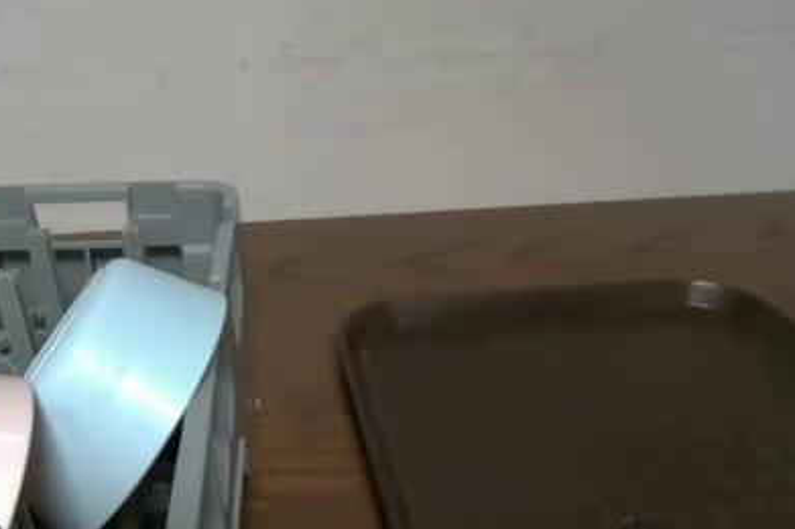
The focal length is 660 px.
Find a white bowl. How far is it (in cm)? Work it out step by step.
Location: (118, 369)
Endpoints: (40, 350), (169, 432)
Size in the image = sqrt((169 - 40)**2 + (432 - 350)**2) = 153 px
Actual size ~ 5.5 cm
Depth = focal length * actual size / size in the image = 660 * 5.5 / 153 = 23.7 cm
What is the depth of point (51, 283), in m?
0.433
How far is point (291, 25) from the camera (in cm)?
53.4
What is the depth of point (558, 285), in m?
0.501
